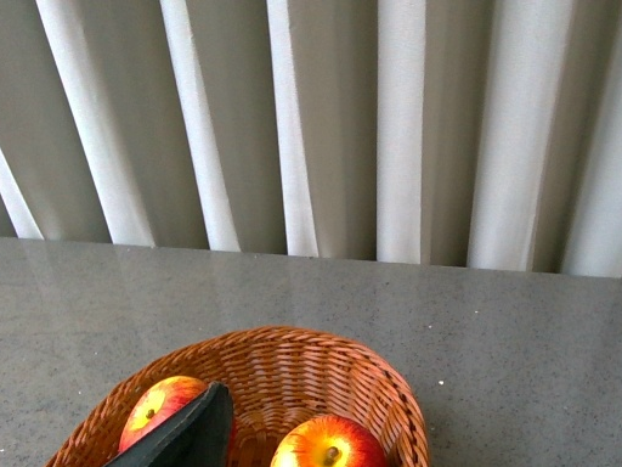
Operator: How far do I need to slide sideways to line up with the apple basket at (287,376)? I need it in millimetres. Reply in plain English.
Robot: Seen from the wrist camera, the apple basket at (287,376) is offset from the fingertips by 88 millimetres left.
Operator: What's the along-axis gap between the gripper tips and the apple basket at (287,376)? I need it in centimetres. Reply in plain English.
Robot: The axial distance from the jaws to the apple basket at (287,376) is 25.1 centimetres.
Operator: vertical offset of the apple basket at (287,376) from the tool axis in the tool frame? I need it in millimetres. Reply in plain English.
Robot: The TCP, moving up or down in the tool frame to center on the apple basket at (287,376), needs to go 198 millimetres down.
